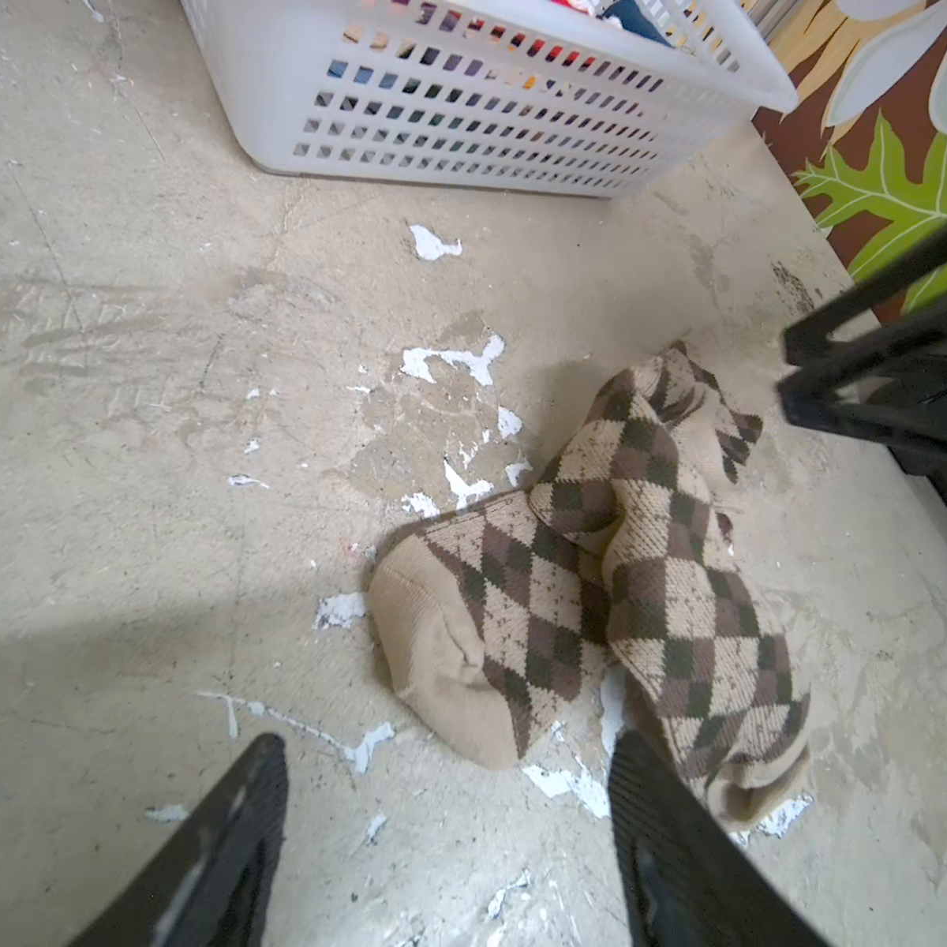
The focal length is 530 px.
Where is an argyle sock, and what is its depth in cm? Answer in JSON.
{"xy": [486, 597], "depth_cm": 19.5}
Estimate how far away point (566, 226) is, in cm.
34.1
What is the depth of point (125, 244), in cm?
19.1
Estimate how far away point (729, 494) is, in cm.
30.5
